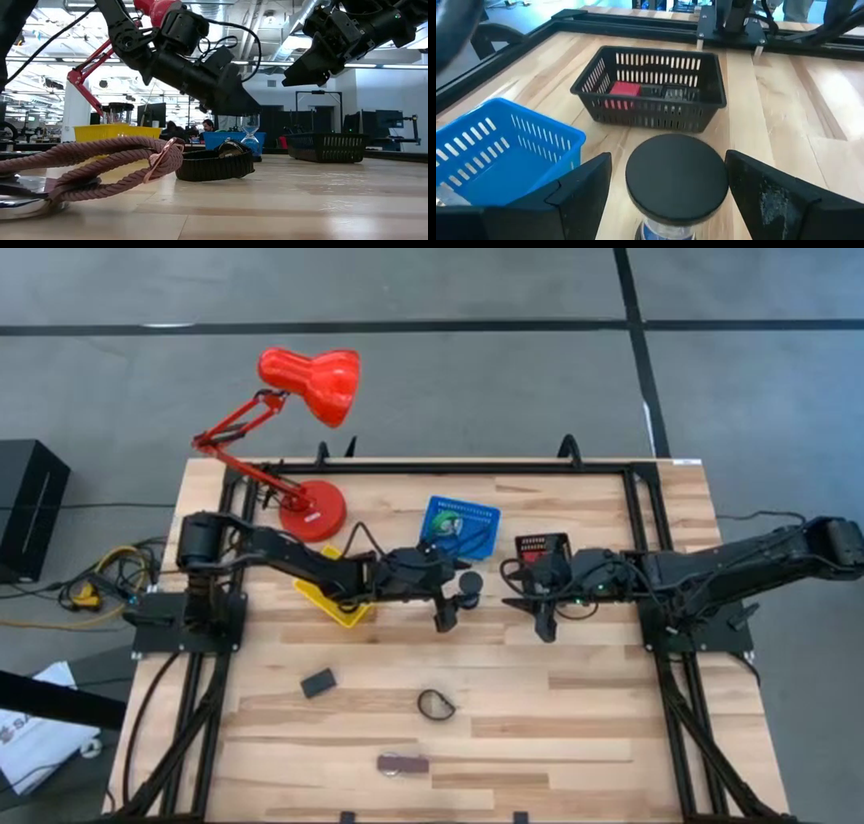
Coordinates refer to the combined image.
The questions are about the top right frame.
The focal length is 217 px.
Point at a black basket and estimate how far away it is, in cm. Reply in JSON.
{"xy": [704, 109], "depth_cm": 21.1}
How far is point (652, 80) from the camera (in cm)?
30.7
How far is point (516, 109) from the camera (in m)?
0.193
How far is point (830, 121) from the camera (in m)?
0.265
